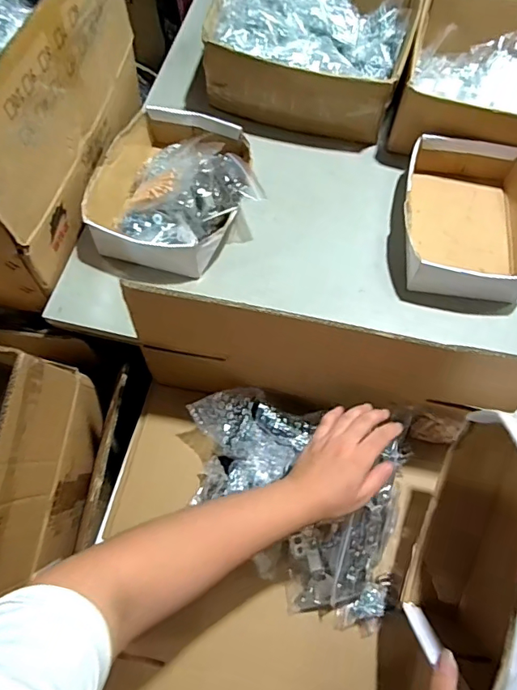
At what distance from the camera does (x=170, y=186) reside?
0.692m

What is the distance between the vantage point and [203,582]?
1.330 ft

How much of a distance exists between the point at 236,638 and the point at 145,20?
7.238 ft

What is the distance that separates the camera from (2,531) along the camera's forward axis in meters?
0.565

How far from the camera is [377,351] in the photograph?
686 millimetres

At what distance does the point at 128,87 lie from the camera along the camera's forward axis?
0.815 metres

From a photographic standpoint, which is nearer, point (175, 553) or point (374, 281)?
point (175, 553)

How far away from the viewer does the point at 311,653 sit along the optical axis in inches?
23.10

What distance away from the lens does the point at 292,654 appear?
58.8 cm

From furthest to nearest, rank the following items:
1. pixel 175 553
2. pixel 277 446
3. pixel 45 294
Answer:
pixel 45 294, pixel 277 446, pixel 175 553

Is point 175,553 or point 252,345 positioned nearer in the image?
point 175,553

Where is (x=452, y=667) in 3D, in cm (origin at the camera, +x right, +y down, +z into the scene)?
(17.6, 29.1, 42.2)

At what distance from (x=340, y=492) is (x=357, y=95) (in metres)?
0.589

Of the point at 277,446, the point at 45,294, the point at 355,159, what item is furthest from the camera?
the point at 355,159

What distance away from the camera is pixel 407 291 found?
26.78 inches

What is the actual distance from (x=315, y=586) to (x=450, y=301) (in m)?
0.421

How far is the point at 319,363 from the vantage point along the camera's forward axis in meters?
0.710

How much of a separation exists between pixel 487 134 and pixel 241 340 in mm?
483

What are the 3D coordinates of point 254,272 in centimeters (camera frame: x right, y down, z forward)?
(-0.4, -10.7, 70.9)

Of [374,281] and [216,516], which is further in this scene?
[374,281]

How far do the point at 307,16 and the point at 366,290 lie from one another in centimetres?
47.9

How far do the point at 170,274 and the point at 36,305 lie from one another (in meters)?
0.190

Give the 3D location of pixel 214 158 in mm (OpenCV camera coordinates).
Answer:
(-64, -280, 729)
